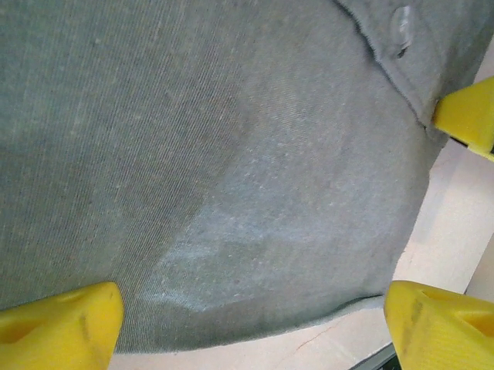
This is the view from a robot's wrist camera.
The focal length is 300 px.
Operator: What lateral offset separates the grey cloth at [232, 154] from the gripper's fingertips? Use a full sentence.
Robot: The arm's lateral step to align the jaws with the grey cloth at [232, 154] is 0.7 cm left.
Operator: vertical offset of the grey cloth at [232, 154] from the tool axis in the end effector's frame? Use a full sentence.
Robot: Relative to where the jaws point in the wrist view, the grey cloth at [232, 154] is 3.5 cm up.
Operator: how far in front of the tool tip is the grey cloth at [232, 154], along the approach
Use a full sentence.
Robot: The gripper's remaining advance to be level with the grey cloth at [232, 154] is 3.3 cm.
